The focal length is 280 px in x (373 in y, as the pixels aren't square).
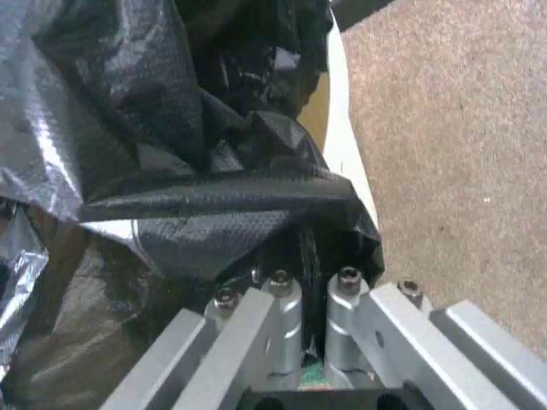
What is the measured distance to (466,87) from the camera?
0.38 meters

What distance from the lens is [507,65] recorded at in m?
0.36

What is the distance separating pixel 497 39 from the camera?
14.70 inches

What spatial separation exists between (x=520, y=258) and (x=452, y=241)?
67mm

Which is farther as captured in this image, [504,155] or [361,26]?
[361,26]

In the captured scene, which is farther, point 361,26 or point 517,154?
point 361,26

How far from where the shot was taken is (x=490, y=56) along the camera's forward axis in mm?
372

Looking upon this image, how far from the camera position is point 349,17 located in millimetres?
493

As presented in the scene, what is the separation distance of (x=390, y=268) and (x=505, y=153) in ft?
0.57

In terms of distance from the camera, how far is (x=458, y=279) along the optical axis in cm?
33.8

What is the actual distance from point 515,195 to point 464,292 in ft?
0.35

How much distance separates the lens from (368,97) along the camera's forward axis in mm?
447

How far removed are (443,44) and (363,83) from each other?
0.384 ft

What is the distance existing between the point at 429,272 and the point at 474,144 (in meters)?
0.14

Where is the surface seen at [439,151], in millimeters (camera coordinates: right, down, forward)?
(226, -55, 377)

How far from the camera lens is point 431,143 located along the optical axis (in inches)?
15.08

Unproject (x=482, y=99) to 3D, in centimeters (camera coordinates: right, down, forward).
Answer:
(27.7, -10.5, 36.5)

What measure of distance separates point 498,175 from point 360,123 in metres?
0.19

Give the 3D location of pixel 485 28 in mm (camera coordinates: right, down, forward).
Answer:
(296, -185, 384)

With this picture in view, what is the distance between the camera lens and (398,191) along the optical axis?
0.39 meters
